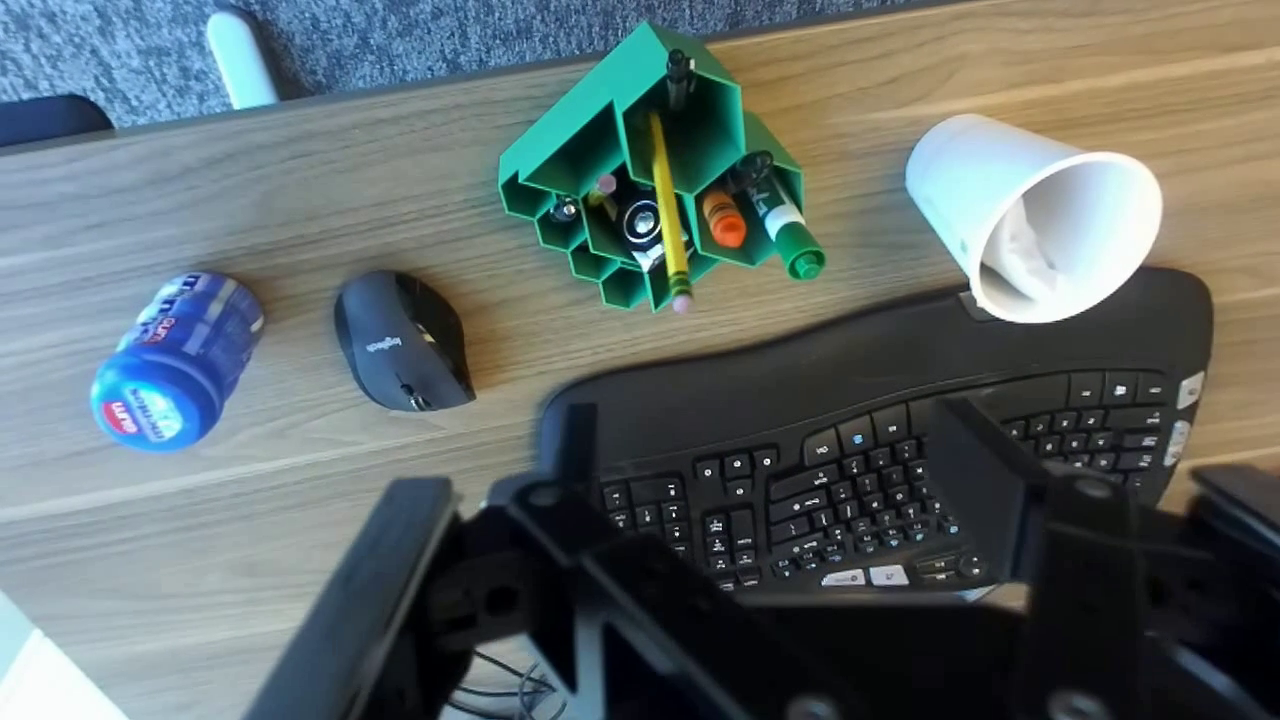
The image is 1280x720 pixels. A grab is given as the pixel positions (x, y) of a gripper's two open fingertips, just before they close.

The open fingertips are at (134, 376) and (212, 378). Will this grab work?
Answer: No

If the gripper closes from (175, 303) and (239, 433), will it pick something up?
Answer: Yes

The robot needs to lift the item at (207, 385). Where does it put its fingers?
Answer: [[92, 337], [246, 410]]

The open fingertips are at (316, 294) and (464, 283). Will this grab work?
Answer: No

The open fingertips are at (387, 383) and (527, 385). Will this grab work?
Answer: No

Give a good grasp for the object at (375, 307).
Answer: [[332, 350], [475, 326]]

